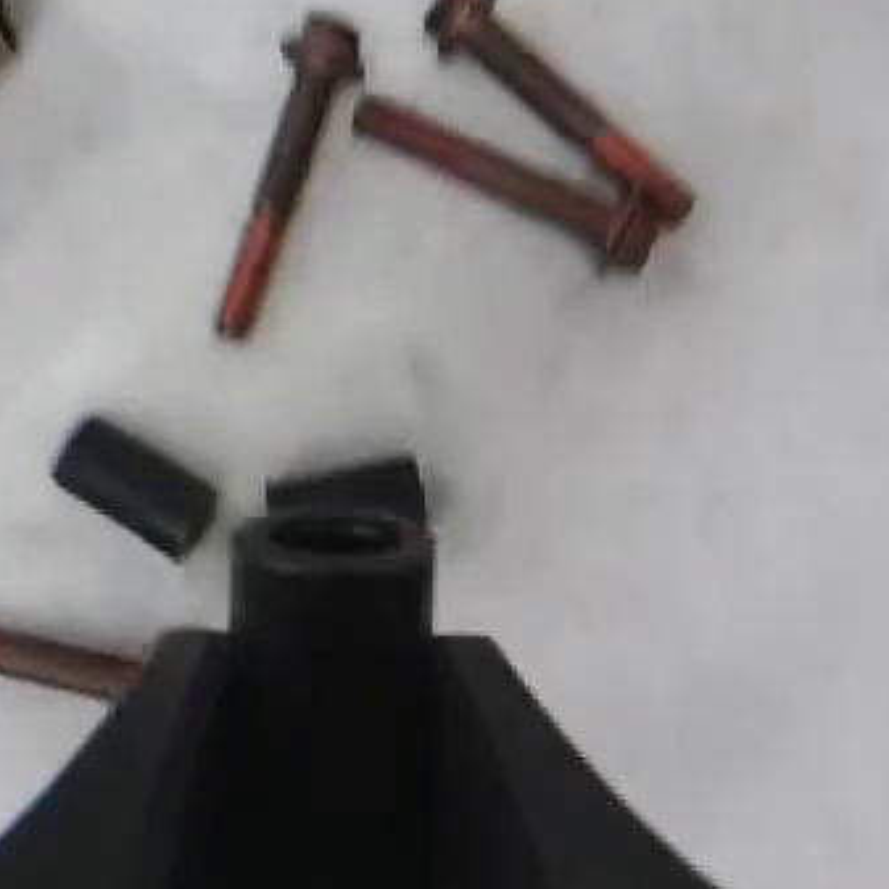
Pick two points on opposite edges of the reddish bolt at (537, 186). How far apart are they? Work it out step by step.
Real size ≈ 7.3 cm
Edges: (369, 97), (649, 245)
Size in pixels = √((649 - 369)² + (245 - 97)²) = 317 px
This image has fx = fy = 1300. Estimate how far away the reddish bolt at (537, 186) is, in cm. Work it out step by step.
Depth = focal length · real size / size in pixels = 1300 · 7.3 / 317 = 29.9 cm
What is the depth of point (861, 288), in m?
0.304
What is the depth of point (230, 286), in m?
0.300
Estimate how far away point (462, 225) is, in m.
0.308
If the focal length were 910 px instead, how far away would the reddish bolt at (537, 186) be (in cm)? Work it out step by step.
Depth = focal length · real size / size in pixels = 910 · 7.3 / 317 = 21.0 cm
